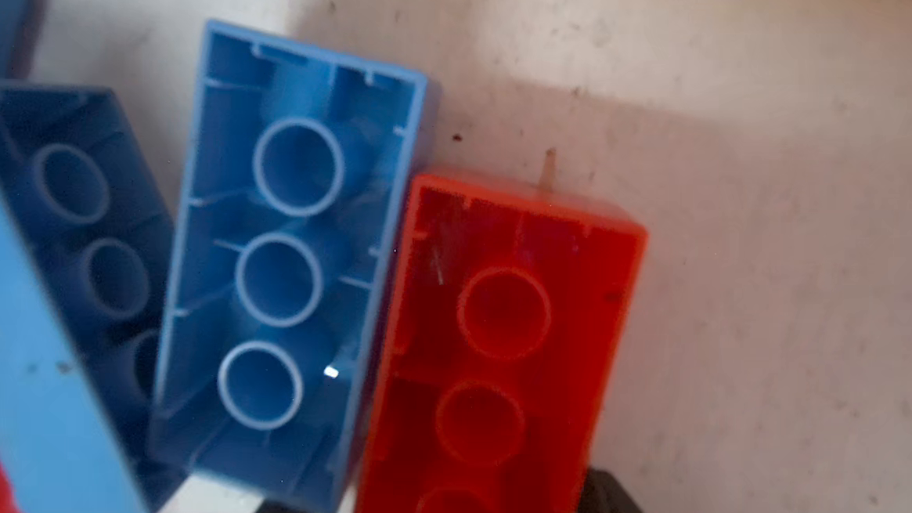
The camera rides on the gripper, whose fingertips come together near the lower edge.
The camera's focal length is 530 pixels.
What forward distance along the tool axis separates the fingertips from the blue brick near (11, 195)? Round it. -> around 1 centimeter
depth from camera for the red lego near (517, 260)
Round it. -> around 8 centimeters
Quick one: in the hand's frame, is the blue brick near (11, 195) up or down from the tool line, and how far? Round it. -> 5 centimeters up
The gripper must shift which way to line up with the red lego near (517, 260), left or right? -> right
